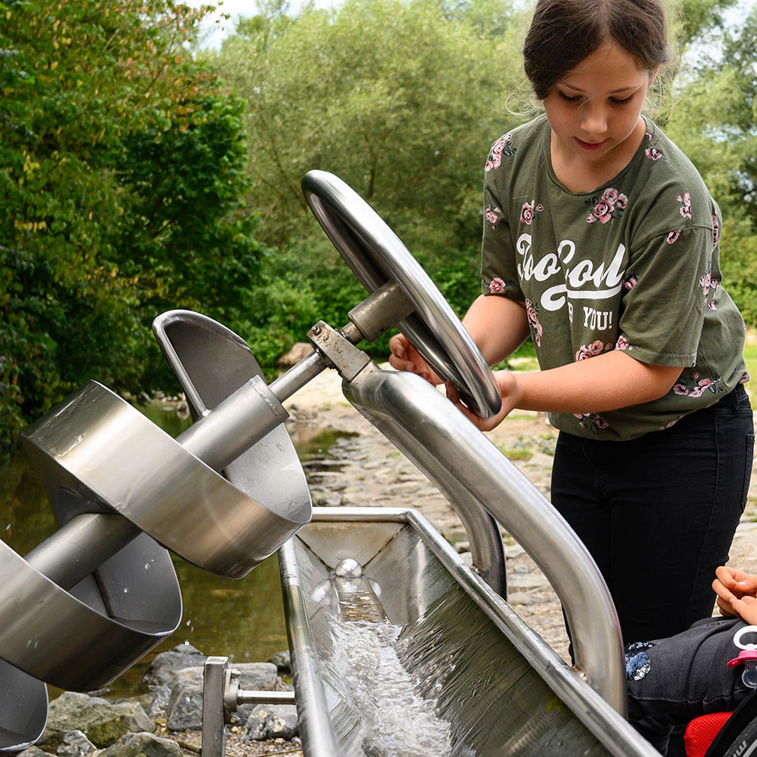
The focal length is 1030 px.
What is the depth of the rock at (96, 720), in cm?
307.8
